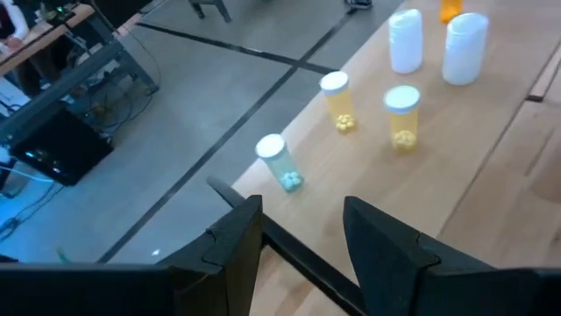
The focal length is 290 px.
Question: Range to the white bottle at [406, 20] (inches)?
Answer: Looks like 11.4 in.

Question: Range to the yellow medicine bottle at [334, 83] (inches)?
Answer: Looks like 10.5 in.

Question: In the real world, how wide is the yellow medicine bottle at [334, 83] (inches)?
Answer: That'd be about 0.9 in.

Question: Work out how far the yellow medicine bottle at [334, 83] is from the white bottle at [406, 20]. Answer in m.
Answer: Somewhere around 0.108 m.

